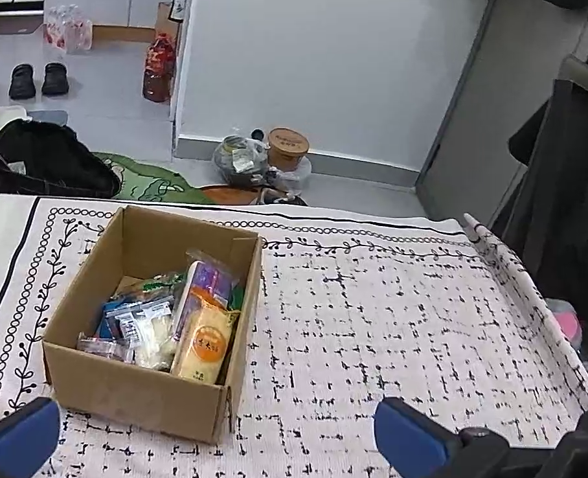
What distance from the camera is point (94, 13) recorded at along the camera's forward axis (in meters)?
2.192

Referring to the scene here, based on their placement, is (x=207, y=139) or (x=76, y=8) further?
(x=76, y=8)

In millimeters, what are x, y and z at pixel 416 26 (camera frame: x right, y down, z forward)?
(407, -675, 1395)

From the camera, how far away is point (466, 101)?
151.1 centimetres

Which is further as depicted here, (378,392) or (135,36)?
(135,36)

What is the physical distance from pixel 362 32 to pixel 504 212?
31.49 inches

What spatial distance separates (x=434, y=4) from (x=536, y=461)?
154.2 cm

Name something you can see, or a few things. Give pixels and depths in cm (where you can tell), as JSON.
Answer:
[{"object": "cardboard box", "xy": [151, 328], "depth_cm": 40.6}, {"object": "orange round label", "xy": [206, 350], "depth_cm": 37.1}, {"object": "purple packet", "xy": [213, 279]}, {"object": "patterned cloth", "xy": [384, 321], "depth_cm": 55.3}]

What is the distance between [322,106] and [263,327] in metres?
1.180

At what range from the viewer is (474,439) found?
0.296 ft

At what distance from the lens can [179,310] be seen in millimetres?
418

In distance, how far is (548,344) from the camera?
0.557m

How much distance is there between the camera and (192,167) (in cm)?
151.6

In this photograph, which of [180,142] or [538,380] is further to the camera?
[180,142]

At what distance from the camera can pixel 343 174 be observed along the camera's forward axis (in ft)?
5.567

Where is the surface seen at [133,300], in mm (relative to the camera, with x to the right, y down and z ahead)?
(-158, 60, 455)

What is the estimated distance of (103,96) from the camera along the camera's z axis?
1.762m

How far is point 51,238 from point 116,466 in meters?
0.306
